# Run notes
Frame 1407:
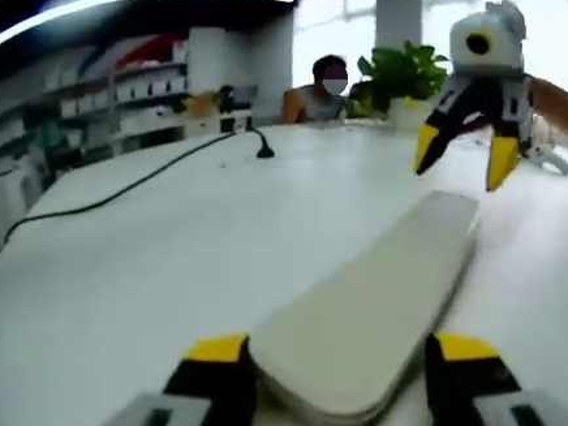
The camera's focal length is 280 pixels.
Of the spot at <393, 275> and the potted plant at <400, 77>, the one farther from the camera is the potted plant at <400, 77>.
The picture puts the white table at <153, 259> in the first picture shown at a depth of 21 cm.
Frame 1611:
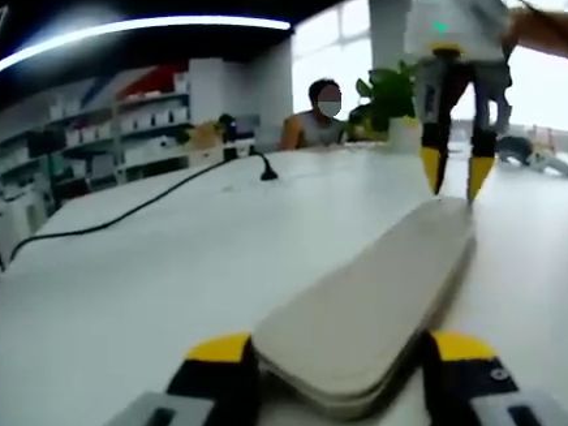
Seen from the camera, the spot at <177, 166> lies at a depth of 310 cm.
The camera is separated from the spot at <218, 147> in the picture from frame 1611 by 285 cm.
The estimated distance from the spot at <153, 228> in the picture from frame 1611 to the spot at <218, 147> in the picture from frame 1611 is 268 cm.
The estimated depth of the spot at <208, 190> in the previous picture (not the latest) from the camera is 37 cm.
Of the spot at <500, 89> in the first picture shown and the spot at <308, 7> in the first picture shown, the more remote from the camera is the spot at <308, 7> in the first picture shown.
